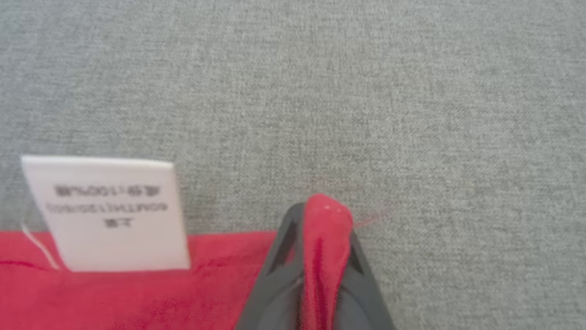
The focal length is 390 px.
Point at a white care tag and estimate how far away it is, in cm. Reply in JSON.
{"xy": [105, 212], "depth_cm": 7.7}
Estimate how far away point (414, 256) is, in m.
0.101
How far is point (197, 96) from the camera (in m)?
0.121
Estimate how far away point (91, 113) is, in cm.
11.6
